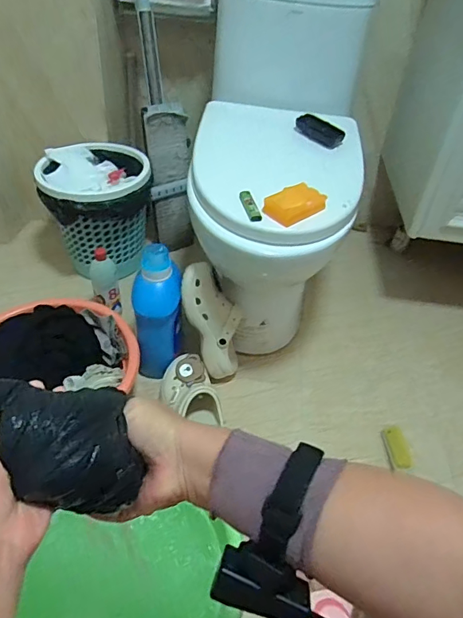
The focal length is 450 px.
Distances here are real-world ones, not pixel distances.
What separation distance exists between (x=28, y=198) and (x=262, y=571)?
3.922ft

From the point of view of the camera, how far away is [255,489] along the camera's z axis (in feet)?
1.14

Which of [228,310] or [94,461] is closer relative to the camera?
[94,461]

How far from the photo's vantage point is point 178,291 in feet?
3.00

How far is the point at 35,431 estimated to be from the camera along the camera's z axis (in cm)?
33.9

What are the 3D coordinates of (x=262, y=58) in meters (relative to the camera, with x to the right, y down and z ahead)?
(0.070, -0.575, 0.994)

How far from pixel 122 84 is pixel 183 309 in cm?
68.6

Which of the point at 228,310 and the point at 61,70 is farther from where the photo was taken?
the point at 61,70

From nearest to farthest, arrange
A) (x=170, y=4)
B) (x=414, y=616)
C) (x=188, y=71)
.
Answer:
(x=414, y=616)
(x=170, y=4)
(x=188, y=71)

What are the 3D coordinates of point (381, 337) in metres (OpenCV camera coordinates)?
(0.373, 0.067, 1.133)

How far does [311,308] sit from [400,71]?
663 millimetres

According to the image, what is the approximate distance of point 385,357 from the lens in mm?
1074

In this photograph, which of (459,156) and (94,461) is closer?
(94,461)

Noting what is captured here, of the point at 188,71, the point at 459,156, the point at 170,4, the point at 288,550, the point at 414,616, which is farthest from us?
the point at 188,71

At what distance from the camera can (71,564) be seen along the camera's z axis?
0.69 m

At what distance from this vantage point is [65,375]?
0.86m

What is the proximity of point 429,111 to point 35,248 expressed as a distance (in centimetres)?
110.4

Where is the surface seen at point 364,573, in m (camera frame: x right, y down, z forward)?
(0.085, 0.167, 0.304)

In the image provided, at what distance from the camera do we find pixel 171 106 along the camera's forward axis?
1108 mm

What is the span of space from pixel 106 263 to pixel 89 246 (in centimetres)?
11.3

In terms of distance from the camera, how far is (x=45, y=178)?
1.05 m

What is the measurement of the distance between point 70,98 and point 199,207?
0.56 meters

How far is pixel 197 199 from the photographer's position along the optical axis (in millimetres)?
819
